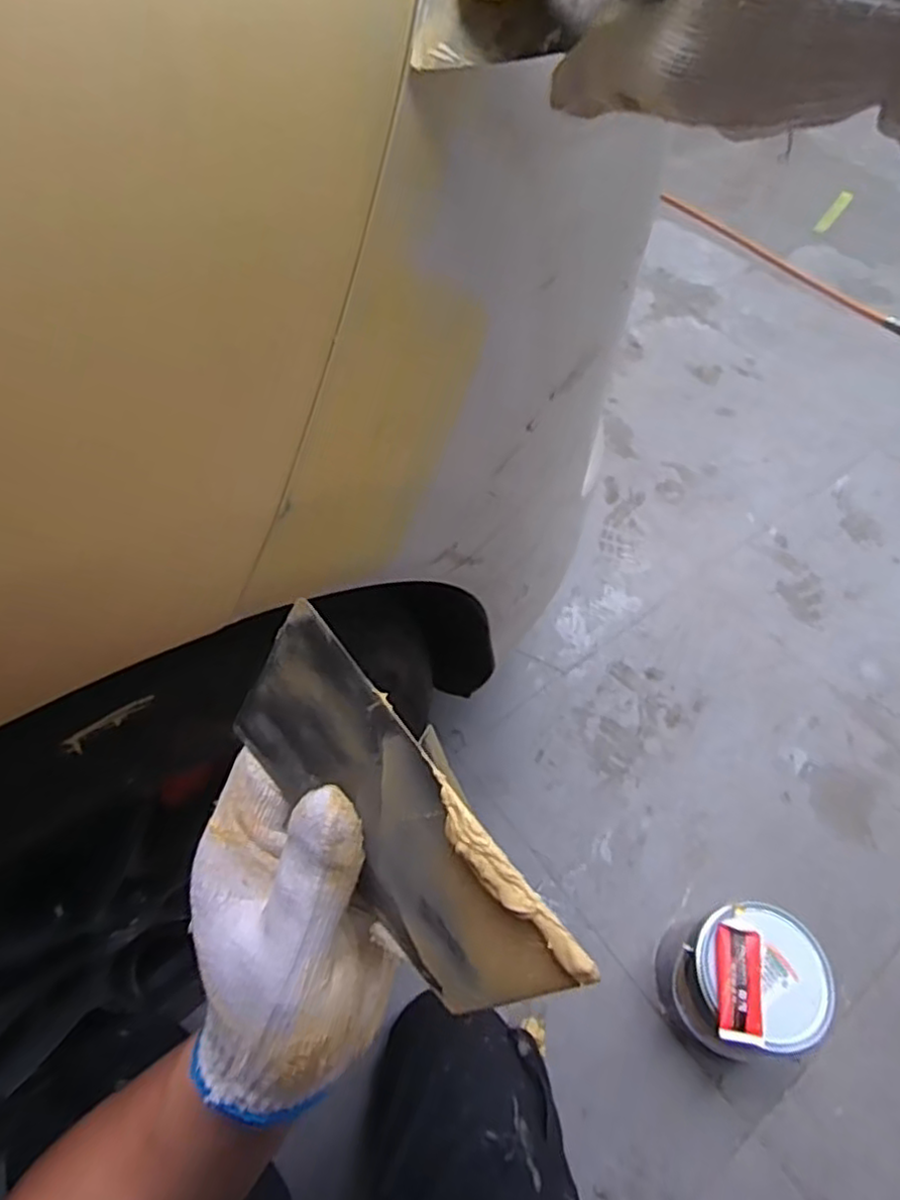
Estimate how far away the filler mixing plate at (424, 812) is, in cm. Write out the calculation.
Endpoints: (288, 612), (572, 989)
True span ≈ 15.3 cm
Apparent span = √((572 - 288)² + (989 - 612)²) = 472 px
Focal length ≈ 690 px
Depth = focal length · true span / apparent span = 690 · 15.3 / 472 = 22.4 cm
